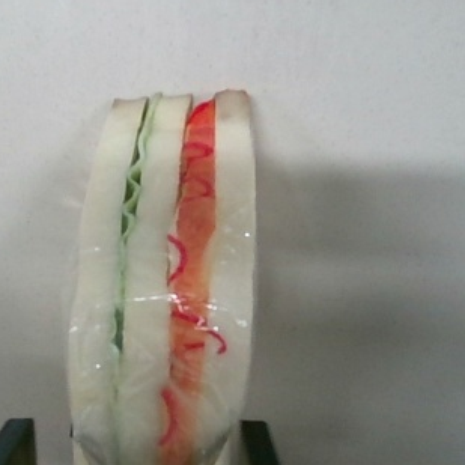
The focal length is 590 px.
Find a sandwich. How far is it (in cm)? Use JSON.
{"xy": [166, 340], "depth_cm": 14.5}
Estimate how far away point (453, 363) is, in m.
0.222
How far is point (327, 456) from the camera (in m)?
0.238
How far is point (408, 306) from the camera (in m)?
0.216
